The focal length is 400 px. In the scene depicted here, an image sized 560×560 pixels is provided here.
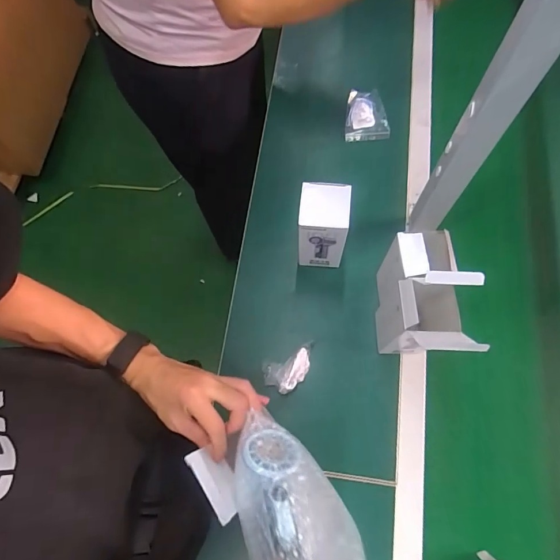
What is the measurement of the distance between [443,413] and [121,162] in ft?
5.384

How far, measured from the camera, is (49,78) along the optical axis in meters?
1.484

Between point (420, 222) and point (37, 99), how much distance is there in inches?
62.05

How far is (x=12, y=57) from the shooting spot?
1.383 meters

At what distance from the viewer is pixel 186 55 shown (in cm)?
67.1

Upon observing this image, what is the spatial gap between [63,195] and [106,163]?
0.908ft

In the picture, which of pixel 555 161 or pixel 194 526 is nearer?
pixel 194 526

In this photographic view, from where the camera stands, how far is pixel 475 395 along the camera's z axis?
2.457 feet

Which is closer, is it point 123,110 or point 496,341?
point 496,341

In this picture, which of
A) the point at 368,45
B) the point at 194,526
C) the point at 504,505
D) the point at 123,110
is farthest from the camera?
the point at 123,110

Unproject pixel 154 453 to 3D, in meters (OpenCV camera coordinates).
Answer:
(-0.133, 0.184, 0.418)

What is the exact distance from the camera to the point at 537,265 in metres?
0.701

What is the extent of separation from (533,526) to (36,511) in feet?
2.302

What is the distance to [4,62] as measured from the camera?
4.548ft

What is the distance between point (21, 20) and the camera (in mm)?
1300

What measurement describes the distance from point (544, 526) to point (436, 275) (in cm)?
47.3

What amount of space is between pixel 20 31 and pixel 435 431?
169.6 centimetres

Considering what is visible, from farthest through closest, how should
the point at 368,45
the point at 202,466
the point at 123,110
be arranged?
the point at 123,110 → the point at 368,45 → the point at 202,466

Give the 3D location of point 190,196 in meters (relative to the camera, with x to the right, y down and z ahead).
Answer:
(-0.361, -0.338, 1.605)

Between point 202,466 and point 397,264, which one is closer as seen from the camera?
point 202,466

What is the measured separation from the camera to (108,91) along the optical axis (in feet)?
5.182

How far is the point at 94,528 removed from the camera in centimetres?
30.4

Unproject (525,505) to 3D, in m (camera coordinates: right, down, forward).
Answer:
(0.399, 0.367, 0.634)
